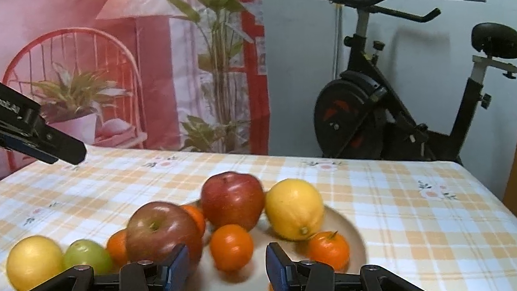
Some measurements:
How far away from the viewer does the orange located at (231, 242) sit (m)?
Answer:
0.226
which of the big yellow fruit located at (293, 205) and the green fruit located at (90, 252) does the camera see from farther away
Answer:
big yellow fruit
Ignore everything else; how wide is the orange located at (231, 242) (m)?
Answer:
0.035
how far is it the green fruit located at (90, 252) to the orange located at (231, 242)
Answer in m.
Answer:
0.115
